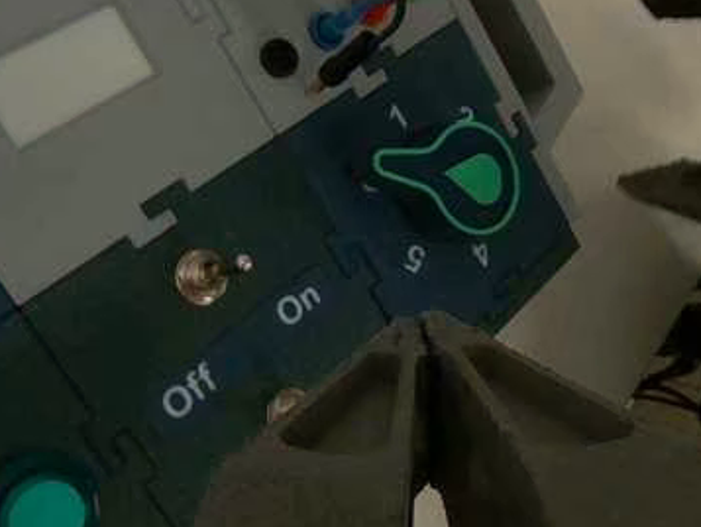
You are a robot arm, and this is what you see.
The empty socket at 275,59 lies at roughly 28.6 cm from the camera.
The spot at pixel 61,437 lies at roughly 24.1 cm from the camera.
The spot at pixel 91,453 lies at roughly 24.6 cm from the camera.
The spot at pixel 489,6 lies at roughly 35.6 cm from the camera.
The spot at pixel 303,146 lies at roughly 29.1 cm from the camera.
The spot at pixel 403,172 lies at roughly 28.8 cm from the camera.
